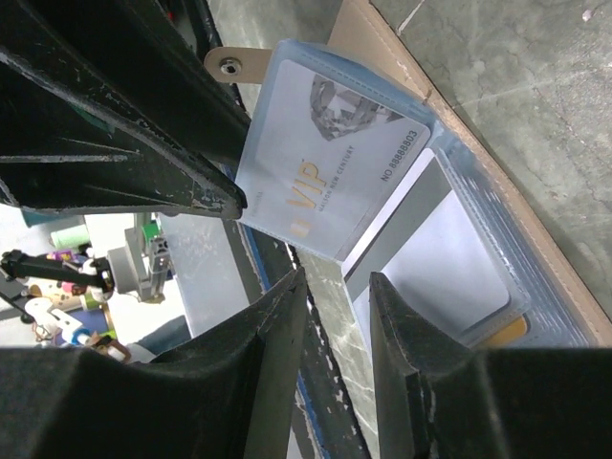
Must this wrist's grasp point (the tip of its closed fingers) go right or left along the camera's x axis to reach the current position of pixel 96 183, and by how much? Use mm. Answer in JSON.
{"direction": "left", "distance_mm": 88}

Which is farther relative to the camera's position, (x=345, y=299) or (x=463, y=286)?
(x=345, y=299)

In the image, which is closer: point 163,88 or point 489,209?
point 489,209

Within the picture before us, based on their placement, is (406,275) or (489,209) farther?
(406,275)

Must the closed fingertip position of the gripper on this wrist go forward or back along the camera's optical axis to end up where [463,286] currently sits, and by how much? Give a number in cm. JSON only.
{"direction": "back", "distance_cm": 3.3}

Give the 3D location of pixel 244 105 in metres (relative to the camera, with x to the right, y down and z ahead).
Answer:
(-0.042, -0.086, 0.295)

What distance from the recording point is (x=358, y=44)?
16.4 cm

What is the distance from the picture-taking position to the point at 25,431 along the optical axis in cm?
3.2

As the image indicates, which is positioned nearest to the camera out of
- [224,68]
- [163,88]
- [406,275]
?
[406,275]

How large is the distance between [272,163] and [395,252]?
57mm

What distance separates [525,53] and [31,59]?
5.31 inches

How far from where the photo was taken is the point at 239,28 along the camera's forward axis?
0.897ft

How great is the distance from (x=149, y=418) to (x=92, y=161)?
0.439 ft

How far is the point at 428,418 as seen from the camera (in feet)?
0.160

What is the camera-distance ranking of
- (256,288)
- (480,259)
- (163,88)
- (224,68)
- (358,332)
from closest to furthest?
(480,259) → (163,88) → (224,68) → (358,332) → (256,288)

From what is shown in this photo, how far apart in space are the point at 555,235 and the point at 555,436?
98 mm

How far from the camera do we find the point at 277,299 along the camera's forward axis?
0.111m

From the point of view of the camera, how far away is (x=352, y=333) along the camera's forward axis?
0.747ft

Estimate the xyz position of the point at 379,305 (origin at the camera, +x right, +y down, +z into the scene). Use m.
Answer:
(0.019, 0.020, 0.106)

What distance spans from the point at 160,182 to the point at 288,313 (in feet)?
0.244

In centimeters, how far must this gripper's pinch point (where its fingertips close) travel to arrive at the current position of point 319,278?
10.2

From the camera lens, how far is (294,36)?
0.213 m

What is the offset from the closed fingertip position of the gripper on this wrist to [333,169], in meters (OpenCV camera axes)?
(-0.001, -0.039, 0.000)

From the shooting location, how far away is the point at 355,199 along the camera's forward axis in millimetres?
153

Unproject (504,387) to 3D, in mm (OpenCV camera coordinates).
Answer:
(15, 12, 30)

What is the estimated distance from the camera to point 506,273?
104mm

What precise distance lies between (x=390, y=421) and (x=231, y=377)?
0.026m
